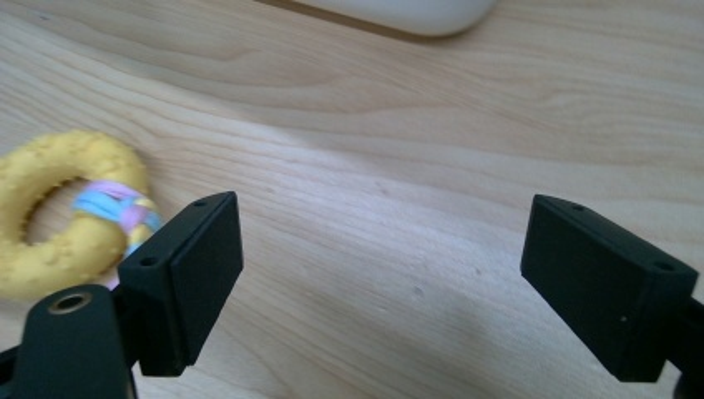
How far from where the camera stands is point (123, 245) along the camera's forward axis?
0.425ft

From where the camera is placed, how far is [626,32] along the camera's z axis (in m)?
0.178

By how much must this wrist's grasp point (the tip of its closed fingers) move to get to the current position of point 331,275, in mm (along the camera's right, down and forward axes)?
(-16, 21, 19)

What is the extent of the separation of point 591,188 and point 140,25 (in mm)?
245

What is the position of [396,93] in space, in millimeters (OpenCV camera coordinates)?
(21, -49, 169)

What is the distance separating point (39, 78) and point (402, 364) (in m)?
0.229

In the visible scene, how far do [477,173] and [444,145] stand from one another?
0.019m

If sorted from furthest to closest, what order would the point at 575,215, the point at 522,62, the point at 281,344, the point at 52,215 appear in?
the point at 522,62
the point at 52,215
the point at 281,344
the point at 575,215

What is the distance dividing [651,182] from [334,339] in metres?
0.136

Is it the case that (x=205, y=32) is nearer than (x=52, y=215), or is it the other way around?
(x=52, y=215)

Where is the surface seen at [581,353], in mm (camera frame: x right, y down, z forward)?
(74, 49, 115)

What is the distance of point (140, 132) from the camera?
0.554ft

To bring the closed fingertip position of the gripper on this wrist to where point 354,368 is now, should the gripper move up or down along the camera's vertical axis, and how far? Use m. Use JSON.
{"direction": "down", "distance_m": 0.048}

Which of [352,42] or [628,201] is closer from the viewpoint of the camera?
[628,201]

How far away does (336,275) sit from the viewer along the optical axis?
0.131 m

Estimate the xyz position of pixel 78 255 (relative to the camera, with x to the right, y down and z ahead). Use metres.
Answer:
(-0.093, 0.019, 0.122)

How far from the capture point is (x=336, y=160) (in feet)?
0.505

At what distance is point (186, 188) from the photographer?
0.153 metres

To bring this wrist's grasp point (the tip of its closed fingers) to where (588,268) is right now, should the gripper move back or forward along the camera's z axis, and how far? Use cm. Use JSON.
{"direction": "back", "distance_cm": 3.8}

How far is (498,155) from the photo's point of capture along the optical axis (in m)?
0.150

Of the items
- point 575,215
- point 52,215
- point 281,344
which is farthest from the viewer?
point 52,215

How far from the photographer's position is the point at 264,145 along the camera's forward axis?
16.0 centimetres

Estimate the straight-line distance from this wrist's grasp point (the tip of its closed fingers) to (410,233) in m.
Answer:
0.029

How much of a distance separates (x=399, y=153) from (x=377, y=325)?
2.76 inches

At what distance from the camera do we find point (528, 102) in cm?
16.2

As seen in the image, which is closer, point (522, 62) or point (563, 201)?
point (563, 201)

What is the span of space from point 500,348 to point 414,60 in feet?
0.437
